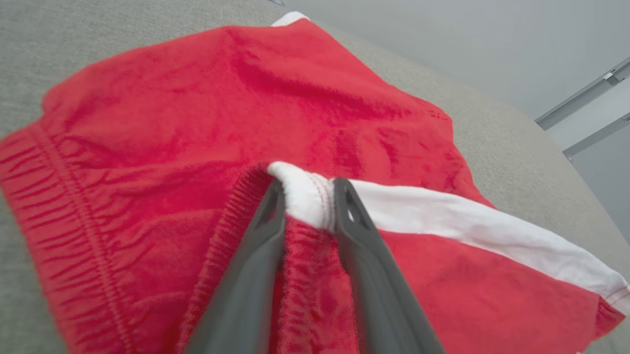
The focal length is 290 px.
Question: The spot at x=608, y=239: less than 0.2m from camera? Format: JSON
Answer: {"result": false}

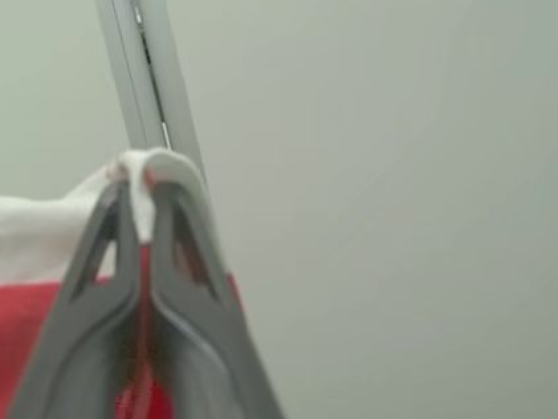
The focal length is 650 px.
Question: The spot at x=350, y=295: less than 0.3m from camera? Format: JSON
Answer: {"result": false}

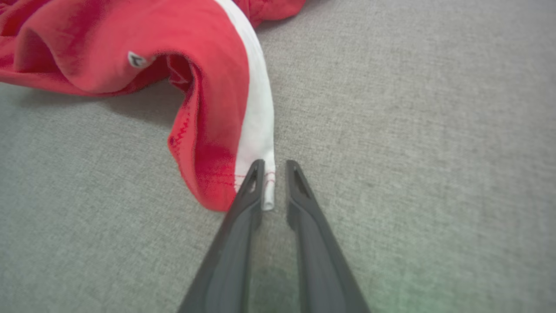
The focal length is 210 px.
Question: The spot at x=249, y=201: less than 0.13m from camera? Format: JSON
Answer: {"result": true}

